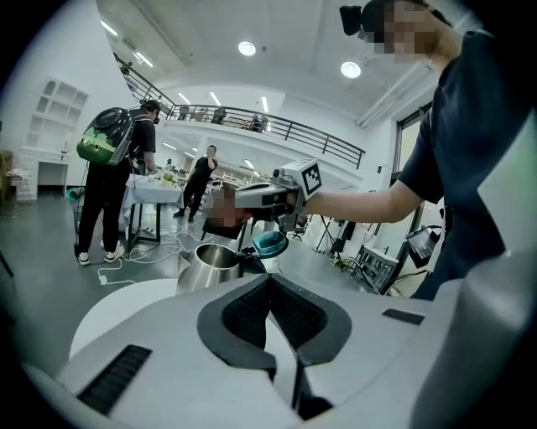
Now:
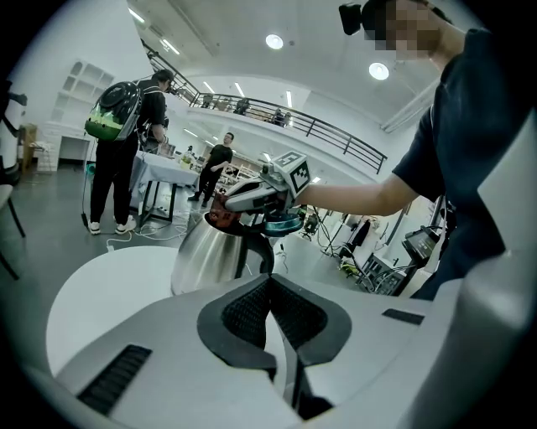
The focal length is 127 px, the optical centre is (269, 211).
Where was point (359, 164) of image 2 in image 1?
[339, 161]
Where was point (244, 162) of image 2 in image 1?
[226, 170]
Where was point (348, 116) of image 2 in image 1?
[324, 115]
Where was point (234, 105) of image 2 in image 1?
[211, 114]
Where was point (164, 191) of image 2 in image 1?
[147, 211]
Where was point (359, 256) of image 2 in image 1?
[350, 250]
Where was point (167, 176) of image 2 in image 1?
[151, 197]
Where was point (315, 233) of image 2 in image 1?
[304, 232]
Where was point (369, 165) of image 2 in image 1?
[348, 161]
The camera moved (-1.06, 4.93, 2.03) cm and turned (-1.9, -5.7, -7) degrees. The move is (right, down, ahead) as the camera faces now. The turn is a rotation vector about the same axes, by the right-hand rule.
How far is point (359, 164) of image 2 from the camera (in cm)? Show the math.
Match in image 1: (339, 161)
Lens distortion: too large to triangulate
Depth ≈ 364.6 cm
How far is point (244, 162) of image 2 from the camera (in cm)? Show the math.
Match in image 1: (226, 170)
Lens distortion: small
Corrected for the turn = (226, 170) rotated by (1.9, 5.7, 7) degrees = (245, 162)
Disparity in x = 245 - 244 = 1 px, too small to triangulate
Depth ≈ 668.3 cm
